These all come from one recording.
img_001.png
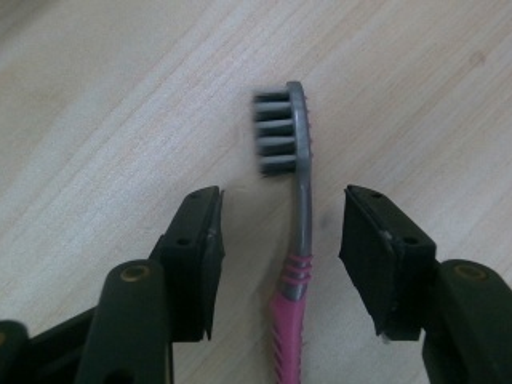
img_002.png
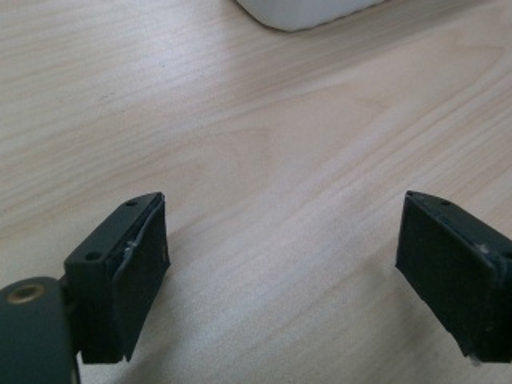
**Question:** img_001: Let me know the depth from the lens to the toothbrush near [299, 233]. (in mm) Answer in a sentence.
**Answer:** The depth is 120 mm.

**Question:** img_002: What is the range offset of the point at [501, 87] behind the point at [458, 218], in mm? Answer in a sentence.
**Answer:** The gap is 82 mm.

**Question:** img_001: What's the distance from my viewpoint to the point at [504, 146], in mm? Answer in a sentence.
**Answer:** I'd say 132 mm.

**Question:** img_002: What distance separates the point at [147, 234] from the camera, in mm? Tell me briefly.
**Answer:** 80 mm from the camera.

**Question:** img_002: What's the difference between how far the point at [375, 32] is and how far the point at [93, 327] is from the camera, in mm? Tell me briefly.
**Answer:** Just about 110 mm.

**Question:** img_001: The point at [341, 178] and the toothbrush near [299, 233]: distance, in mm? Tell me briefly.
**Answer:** Somewhere around 25 mm.

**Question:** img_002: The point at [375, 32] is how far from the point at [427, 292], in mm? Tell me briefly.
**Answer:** About 139 mm, straight-line.

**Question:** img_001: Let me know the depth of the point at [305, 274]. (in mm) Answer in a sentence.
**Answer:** The depth is 117 mm.

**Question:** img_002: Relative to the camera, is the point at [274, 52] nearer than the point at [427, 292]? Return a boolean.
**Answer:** False

